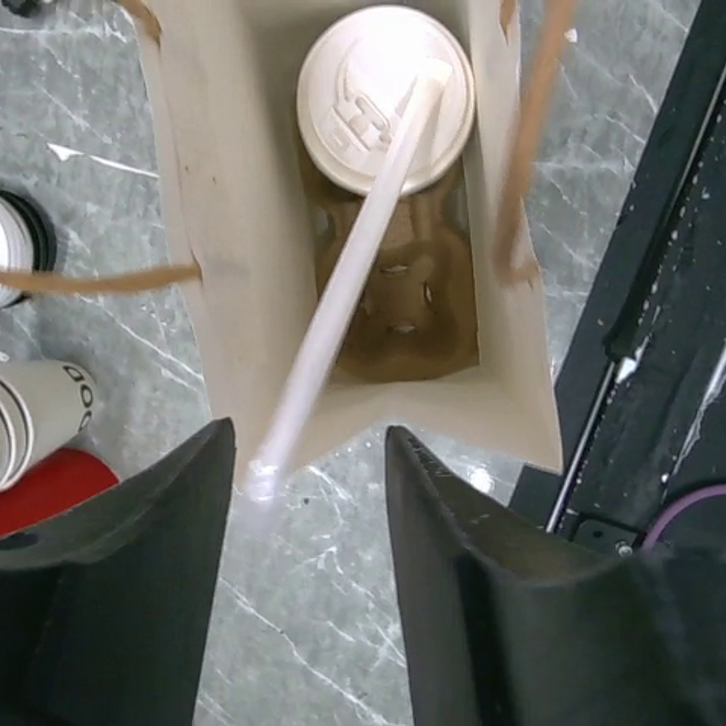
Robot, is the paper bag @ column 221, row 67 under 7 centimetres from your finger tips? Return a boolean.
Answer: false
